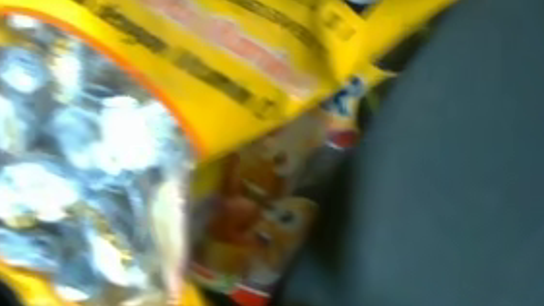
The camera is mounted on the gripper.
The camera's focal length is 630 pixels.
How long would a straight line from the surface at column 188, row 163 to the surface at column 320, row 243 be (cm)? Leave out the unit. 7.2
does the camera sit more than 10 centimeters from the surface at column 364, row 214 Yep.
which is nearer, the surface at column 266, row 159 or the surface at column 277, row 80 surface at column 277, row 80
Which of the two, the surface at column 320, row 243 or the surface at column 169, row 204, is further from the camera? surface at column 320, row 243
